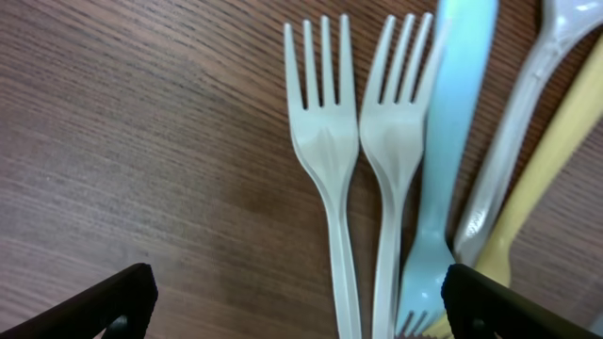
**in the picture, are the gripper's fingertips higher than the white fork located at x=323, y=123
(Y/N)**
N.

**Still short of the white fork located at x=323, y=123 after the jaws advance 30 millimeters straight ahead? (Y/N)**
Y.

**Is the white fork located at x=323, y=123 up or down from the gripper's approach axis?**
Up.

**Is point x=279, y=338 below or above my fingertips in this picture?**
Below.

